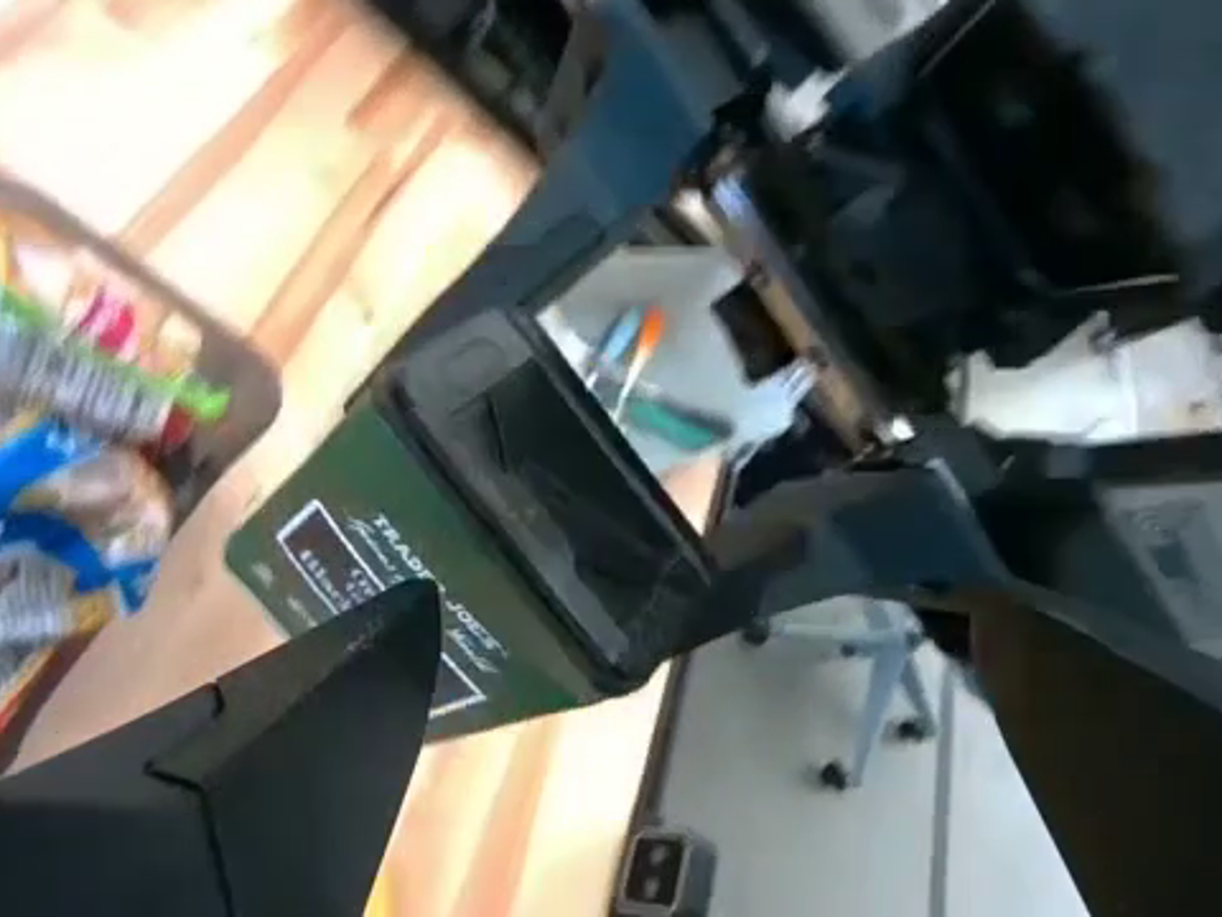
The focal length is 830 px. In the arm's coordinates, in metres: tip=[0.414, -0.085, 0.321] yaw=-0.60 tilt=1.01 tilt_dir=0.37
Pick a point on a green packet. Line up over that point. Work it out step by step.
Green packet: at (31, 329)
Spot straight below the gripper: (618, 635)
Offset right in the picture ≈ -0.077 m
Offset up in the picture ≈ 0.117 m
Picture right, in the arm's axes = (cos(yaw), sin(yaw)) = (cos(-0.60), sin(-0.60)) = (0.825, -0.565)
Picture up, in the arm's axes = (-sin(yaw), cos(yaw)) = (0.565, 0.825)
Move = offset right × picture right + offset up × picture up = -0.077 × (0.825, -0.565) + 0.117 × (0.565, 0.825) = (0.003, 0.140) m
Goal = tip + move = (0.414, -0.085) + (0.003, 0.140) = (0.417, 0.055) m
Distance to move = √(0.003² + 0.140²) = 0.140 m
Lined up before the move (within 0.02 m)? 0.140 ≥ 0.02, so no
